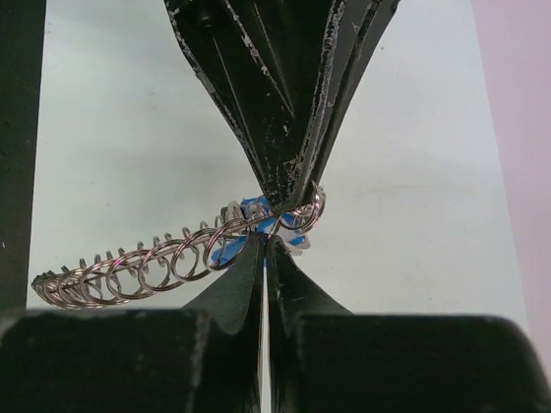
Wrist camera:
**Question:** camera to the surface at [220, 300] longer than camera to the surface at [518, 91]?
**Answer:** No.

**Question:** Depth reading at the surface at [149, 125]?
**Answer:** About 0.364m.

**Question:** what depth is the surface at [306, 62] at
**Answer:** About 0.119m.

**Question:** distance camera the surface at [325, 211]
**Answer:** About 0.454m.

